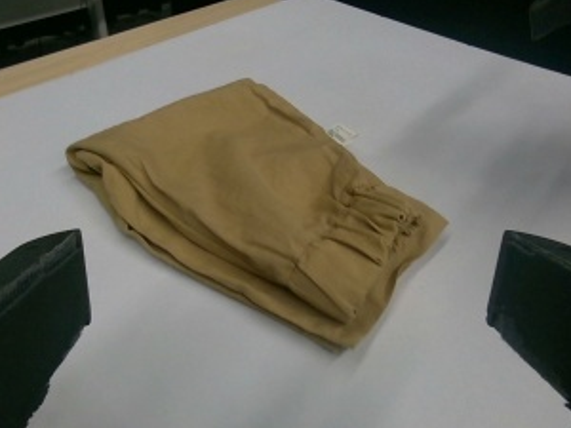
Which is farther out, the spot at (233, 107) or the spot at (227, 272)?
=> spot at (233, 107)
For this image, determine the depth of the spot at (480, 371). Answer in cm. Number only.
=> 22.3
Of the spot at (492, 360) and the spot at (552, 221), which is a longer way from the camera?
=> spot at (552, 221)
